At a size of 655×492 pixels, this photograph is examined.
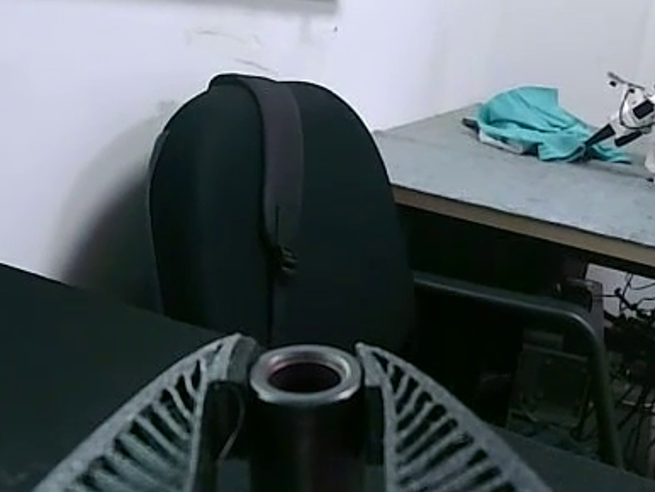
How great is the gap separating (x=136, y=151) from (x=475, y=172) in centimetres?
63.0

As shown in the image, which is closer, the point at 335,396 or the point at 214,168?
the point at 335,396

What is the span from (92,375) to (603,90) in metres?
1.88

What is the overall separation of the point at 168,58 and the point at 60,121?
0.17m

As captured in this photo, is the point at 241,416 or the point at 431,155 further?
the point at 431,155

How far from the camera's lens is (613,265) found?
105.0cm

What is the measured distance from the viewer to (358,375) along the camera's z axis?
4.75 inches

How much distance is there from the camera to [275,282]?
2.695 ft

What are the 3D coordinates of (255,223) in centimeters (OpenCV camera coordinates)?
(-7.5, -2.4, 80.0)

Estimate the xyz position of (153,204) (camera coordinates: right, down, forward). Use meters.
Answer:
(-0.166, -0.040, 0.736)

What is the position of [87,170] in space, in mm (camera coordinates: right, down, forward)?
(-237, -75, 764)

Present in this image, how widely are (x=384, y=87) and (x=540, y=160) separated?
32.9 cm

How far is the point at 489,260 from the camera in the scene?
1.20 meters

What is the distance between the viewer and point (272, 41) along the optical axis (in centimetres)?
105.1

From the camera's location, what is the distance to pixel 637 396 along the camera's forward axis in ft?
5.16

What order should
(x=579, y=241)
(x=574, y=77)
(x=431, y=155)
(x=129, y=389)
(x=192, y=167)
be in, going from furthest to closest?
(x=574, y=77), (x=431, y=155), (x=579, y=241), (x=192, y=167), (x=129, y=389)

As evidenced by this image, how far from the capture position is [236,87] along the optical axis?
0.82 meters

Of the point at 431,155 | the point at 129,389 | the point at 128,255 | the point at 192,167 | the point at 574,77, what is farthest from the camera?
the point at 574,77

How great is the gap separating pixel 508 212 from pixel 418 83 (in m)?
0.65

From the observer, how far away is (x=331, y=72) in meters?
1.25

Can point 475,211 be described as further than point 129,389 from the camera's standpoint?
Yes

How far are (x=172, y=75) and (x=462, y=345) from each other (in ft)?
2.01

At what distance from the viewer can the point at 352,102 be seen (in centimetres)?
134.7
